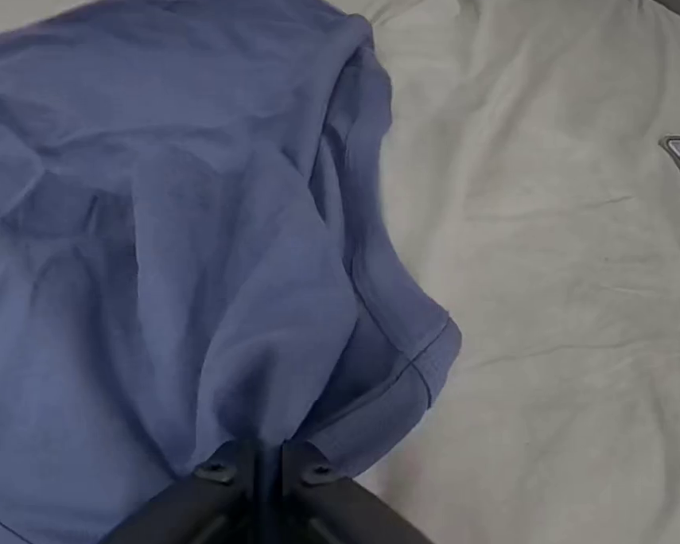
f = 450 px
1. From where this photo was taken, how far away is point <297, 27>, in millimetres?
299 millimetres
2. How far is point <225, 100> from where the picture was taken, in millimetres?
244 millimetres
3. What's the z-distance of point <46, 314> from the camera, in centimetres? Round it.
14 centimetres
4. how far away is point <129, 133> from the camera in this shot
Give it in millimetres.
220 millimetres
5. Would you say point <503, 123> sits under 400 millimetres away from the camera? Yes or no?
yes
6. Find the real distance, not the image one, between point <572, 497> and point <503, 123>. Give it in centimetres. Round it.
21 centimetres
